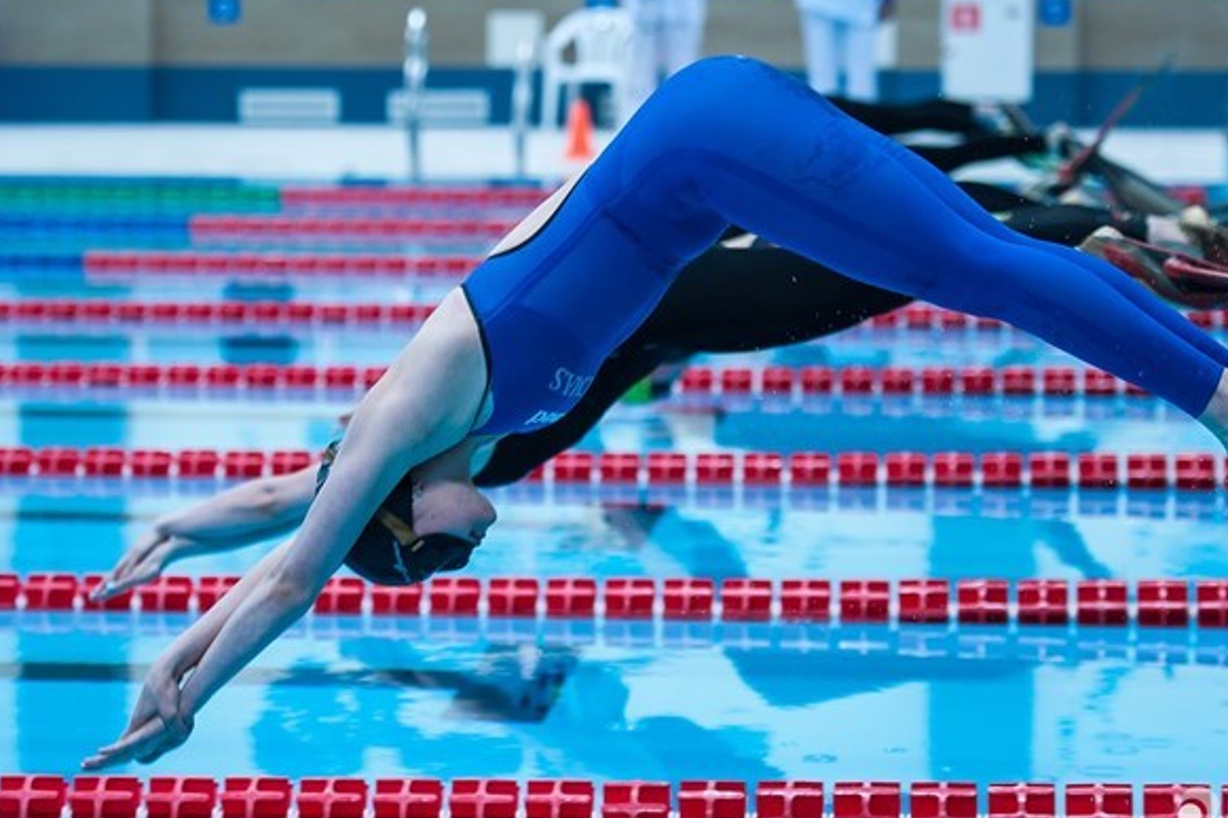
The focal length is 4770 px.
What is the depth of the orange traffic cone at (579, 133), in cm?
2863.6
